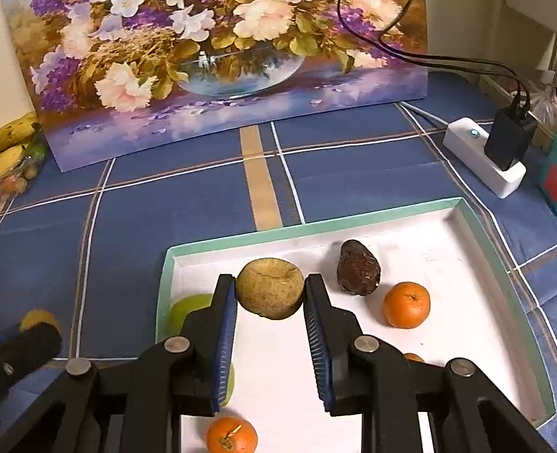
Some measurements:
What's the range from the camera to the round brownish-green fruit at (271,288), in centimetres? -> 11.4
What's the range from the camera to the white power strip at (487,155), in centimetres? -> 32.2
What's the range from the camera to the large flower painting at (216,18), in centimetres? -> 33.4
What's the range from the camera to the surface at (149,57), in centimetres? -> 34.9
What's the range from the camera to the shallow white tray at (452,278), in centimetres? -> 26.6
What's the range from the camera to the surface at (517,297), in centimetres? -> 21.4
